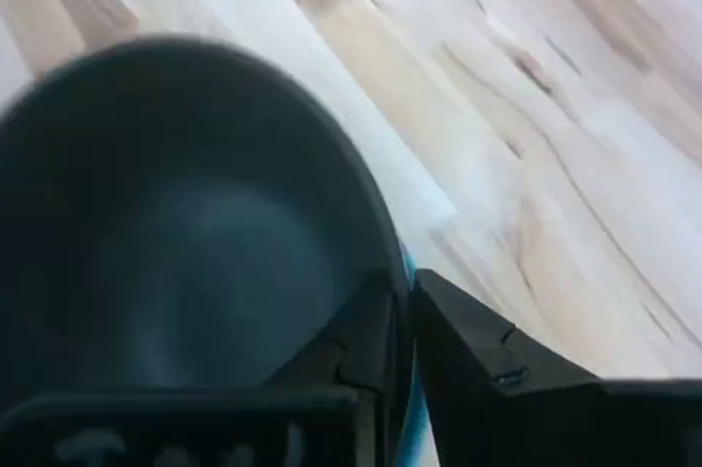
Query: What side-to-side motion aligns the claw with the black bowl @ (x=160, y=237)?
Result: Left 7.6 cm.
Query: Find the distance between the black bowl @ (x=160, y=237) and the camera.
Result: 16.2 cm.
